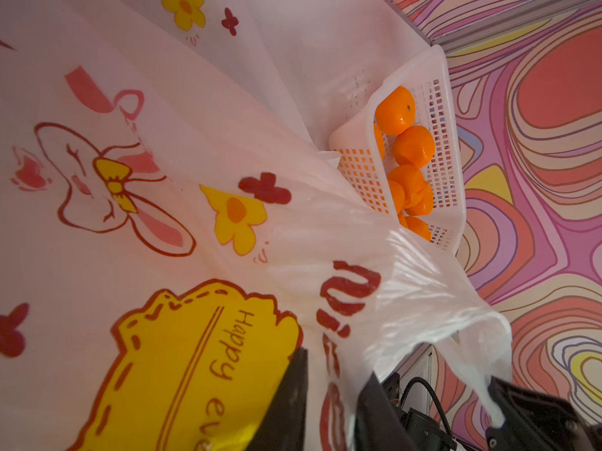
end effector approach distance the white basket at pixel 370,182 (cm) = 25.7
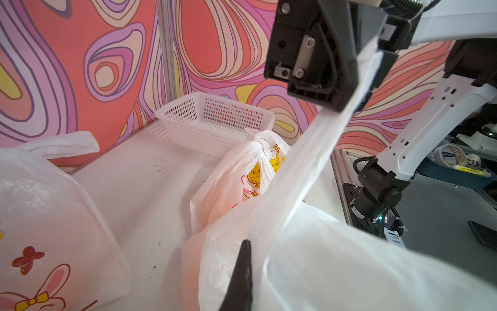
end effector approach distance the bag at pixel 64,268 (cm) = 7.4
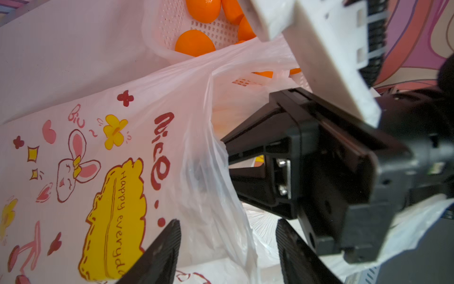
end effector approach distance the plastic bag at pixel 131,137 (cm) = 9.7
